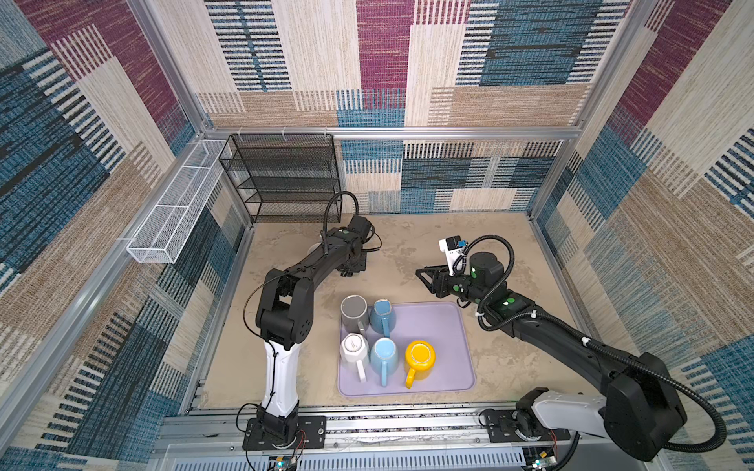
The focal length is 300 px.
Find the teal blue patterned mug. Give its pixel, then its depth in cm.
(382, 318), 84.8 cm
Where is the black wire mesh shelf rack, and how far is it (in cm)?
(280, 177), 112.2 cm
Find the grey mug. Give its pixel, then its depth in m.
(354, 309), 0.846 m
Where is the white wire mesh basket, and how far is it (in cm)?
(167, 228), 73.4 cm
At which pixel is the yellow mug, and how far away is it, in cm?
(421, 356), 77.1 cm
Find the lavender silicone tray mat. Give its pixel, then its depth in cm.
(429, 350), 78.2 cm
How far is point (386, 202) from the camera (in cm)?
123.2
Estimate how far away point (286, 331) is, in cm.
54.8
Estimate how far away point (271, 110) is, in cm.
91.5
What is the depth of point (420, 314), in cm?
95.3
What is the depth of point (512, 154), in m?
1.065
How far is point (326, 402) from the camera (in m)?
0.801
